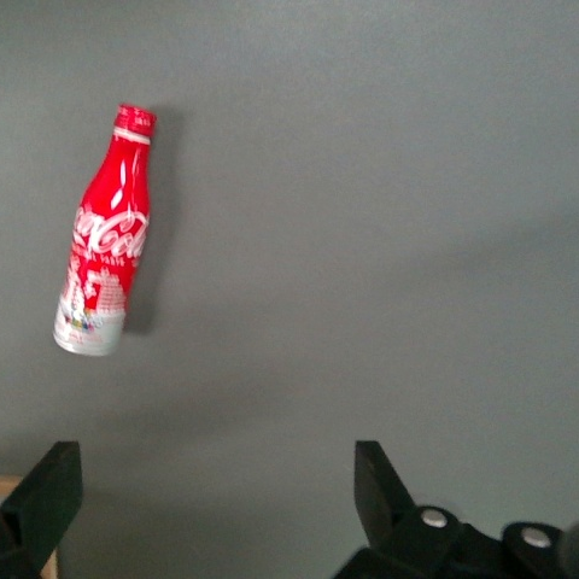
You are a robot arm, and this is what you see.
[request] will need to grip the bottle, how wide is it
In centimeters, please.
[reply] about 5.0 centimetres
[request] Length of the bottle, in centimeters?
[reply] about 18.3 centimetres
